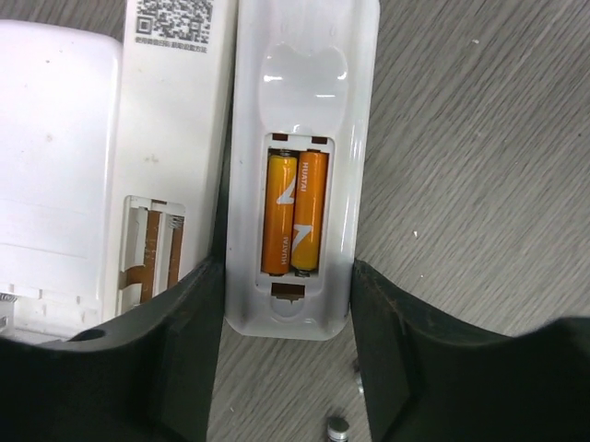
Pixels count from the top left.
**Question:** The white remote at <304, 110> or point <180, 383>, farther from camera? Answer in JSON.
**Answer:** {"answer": "white remote at <304, 110>"}

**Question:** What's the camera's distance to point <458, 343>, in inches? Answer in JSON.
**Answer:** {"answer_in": 2.4}

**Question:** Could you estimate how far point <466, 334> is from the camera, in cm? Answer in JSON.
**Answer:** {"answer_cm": 7.2}

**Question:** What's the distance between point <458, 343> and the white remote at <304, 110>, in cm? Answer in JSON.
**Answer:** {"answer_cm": 8.8}

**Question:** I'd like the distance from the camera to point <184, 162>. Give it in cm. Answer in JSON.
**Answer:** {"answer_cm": 12.9}

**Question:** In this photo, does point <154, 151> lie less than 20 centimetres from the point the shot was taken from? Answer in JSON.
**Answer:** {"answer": true}

